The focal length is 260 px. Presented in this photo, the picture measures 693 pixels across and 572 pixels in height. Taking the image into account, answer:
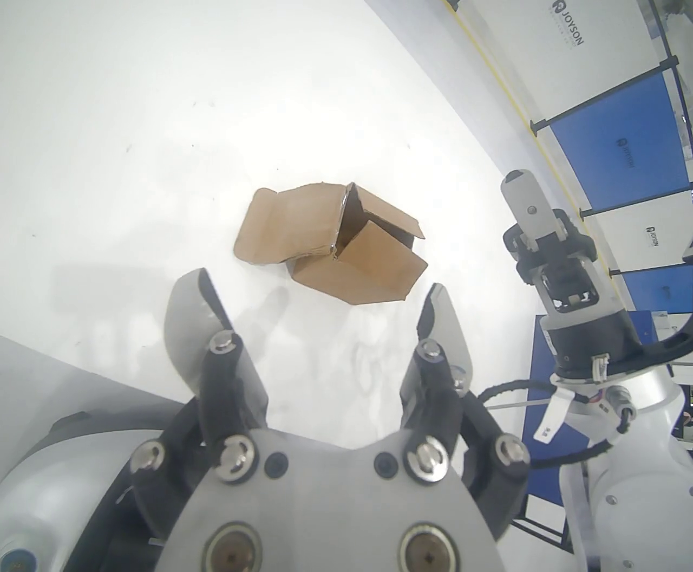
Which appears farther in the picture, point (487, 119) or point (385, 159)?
point (487, 119)

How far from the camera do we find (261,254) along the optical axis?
22.9 centimetres

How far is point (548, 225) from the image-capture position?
16.4 cm

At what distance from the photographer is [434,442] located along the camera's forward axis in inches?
2.42

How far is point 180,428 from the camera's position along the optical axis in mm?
75

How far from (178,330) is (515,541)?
266.7cm

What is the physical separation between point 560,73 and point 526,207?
10.876 feet

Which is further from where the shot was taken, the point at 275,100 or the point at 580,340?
the point at 275,100

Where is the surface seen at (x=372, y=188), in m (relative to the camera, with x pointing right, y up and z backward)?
(0.047, 0.128, -0.340)

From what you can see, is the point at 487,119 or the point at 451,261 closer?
the point at 451,261

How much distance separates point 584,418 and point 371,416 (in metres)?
0.194

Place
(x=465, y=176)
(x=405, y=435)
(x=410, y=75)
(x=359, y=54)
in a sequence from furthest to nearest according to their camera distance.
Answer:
(x=465, y=176) → (x=410, y=75) → (x=359, y=54) → (x=405, y=435)

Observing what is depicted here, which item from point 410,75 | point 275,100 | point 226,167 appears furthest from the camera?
point 410,75

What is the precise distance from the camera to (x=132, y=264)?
19.0 centimetres

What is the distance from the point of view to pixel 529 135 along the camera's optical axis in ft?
8.648

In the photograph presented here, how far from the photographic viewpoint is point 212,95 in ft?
0.783

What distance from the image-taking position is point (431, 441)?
0.203 feet

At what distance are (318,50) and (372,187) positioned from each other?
0.620ft

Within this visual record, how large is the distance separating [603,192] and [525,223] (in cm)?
399.5

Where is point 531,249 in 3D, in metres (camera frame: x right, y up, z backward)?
(0.136, 0.025, -0.176)

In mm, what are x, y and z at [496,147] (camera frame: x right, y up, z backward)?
(1377, 1185, -2153)

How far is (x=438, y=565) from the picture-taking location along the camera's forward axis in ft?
0.142

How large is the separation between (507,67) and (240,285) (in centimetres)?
347.2
